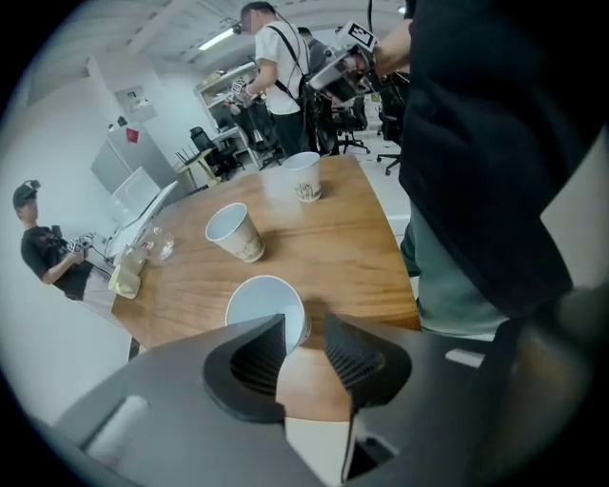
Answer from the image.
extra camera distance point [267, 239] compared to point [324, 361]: 134 mm
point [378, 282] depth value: 186 mm
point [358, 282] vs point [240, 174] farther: point [240, 174]
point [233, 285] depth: 236 mm
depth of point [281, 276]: 227 mm
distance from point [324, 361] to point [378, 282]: 127 mm
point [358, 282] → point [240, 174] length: 2866 mm
